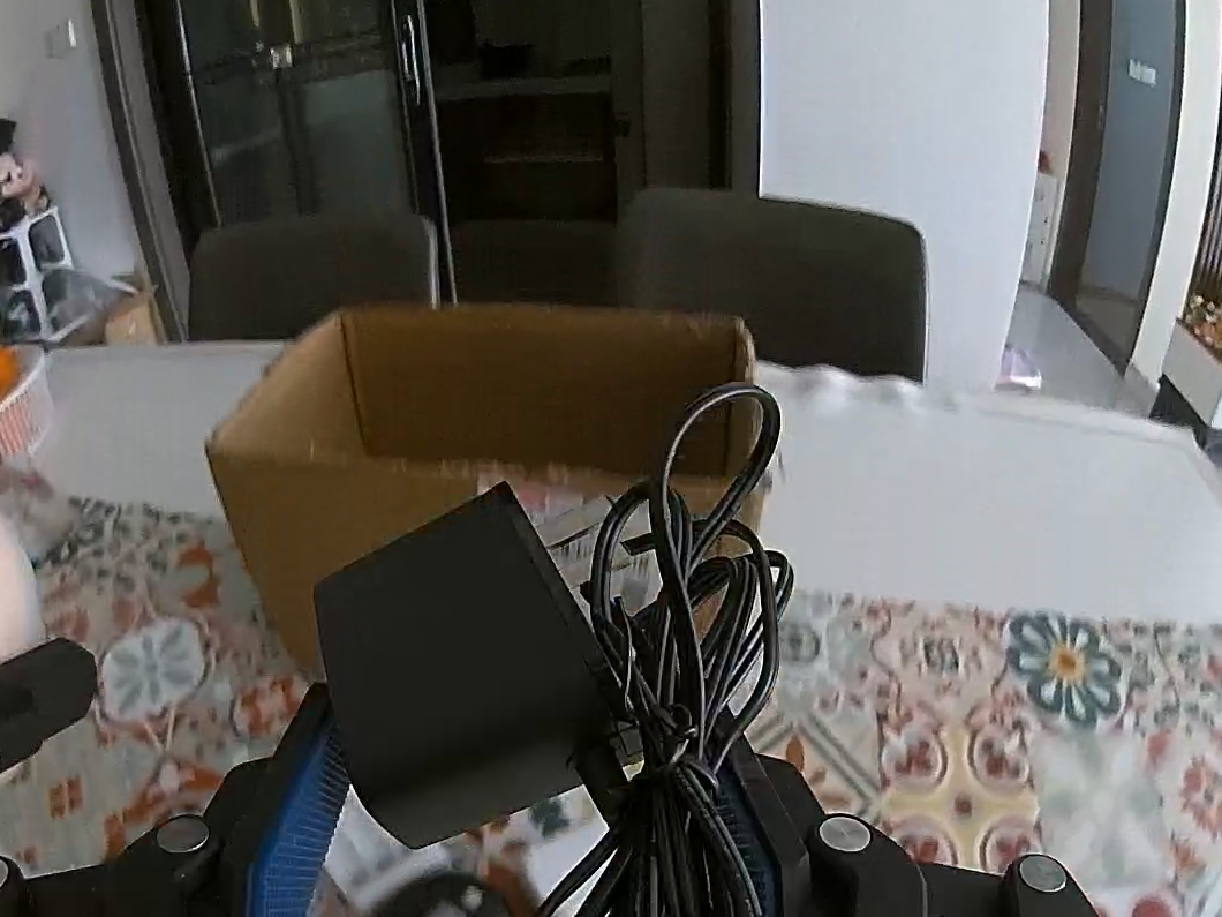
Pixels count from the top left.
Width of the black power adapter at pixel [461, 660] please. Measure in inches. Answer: approximately 1.7 inches
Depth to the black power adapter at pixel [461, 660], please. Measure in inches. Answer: approximately 4.2 inches
